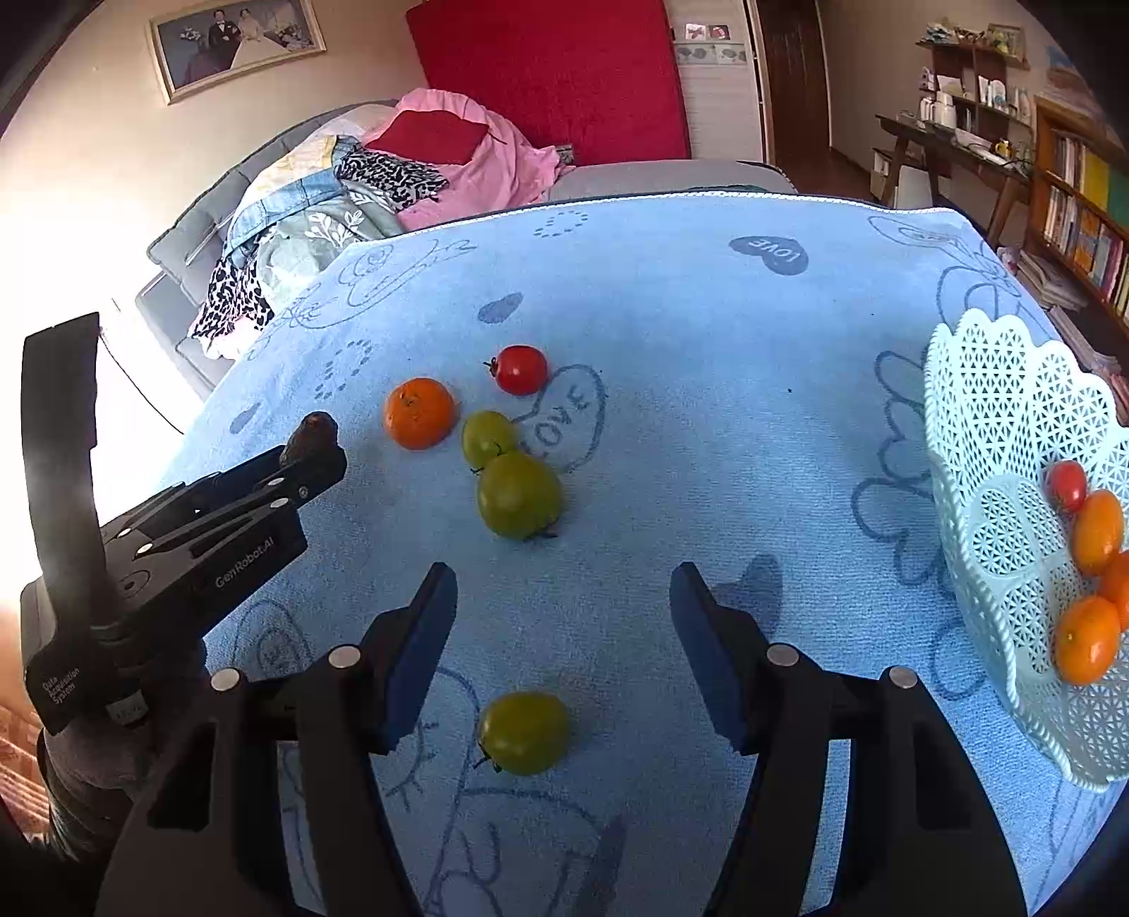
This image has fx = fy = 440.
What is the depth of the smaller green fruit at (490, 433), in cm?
20.4
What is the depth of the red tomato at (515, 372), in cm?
23.6
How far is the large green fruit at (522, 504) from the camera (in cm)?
17.9
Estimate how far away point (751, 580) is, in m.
0.150
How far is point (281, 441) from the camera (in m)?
0.265
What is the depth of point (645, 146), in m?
2.288
